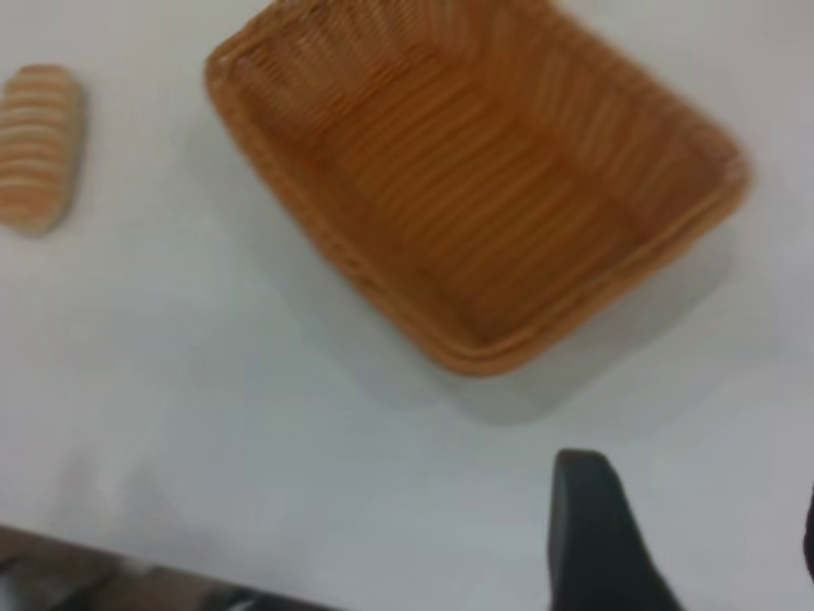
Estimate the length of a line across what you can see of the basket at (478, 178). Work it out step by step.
Physical size ≈ 19.7 cm
Edge pixels: (322, 251), (593, 36)
Apparent size = √((593 − 322)² + (251 − 36)²) = 346 px
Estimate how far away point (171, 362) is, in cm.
51.7
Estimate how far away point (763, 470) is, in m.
0.408
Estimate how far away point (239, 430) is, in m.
0.486
